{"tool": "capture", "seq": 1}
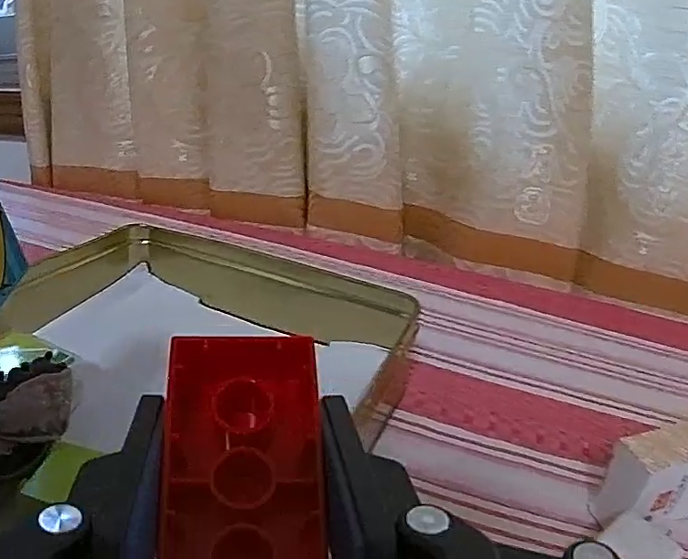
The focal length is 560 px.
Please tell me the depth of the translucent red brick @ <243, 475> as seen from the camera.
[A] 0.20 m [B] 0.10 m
[B] 0.10 m

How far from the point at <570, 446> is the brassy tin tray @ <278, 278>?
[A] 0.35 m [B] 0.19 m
[B] 0.19 m

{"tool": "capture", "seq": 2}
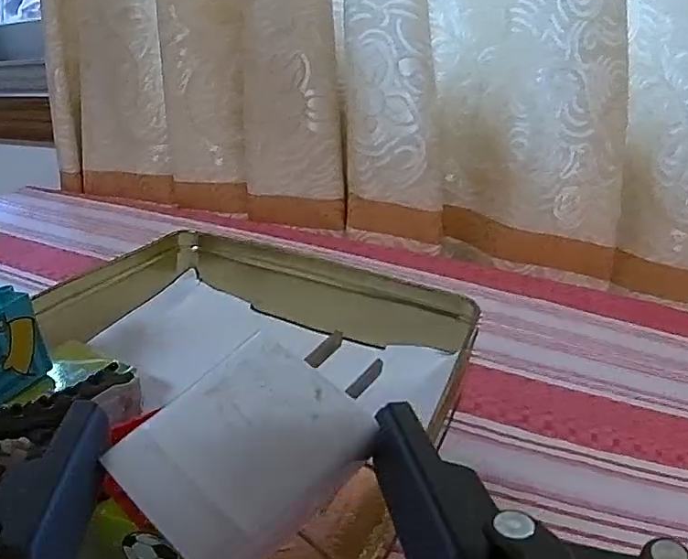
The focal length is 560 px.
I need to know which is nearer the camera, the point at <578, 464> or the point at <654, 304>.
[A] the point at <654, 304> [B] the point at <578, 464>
[B] the point at <578, 464>

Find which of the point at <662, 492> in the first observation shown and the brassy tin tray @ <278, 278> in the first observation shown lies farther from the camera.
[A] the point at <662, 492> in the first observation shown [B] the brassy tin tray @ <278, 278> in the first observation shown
[B] the brassy tin tray @ <278, 278> in the first observation shown

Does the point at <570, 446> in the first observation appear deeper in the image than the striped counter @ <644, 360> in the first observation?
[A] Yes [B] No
[B] No

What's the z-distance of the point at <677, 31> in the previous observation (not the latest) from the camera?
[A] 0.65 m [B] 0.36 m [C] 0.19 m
[B] 0.36 m

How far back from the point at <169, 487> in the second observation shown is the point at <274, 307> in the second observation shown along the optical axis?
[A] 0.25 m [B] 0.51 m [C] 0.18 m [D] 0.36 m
[A] 0.25 m

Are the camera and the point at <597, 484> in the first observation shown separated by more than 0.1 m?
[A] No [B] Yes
[B] Yes

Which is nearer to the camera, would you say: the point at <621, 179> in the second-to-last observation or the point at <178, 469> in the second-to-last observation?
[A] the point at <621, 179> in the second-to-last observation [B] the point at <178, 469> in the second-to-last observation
[B] the point at <178, 469> in the second-to-last observation

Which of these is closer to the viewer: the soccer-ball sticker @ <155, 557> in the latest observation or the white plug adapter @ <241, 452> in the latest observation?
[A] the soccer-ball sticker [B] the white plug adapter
[B] the white plug adapter

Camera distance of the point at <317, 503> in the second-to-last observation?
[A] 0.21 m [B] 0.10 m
[B] 0.10 m

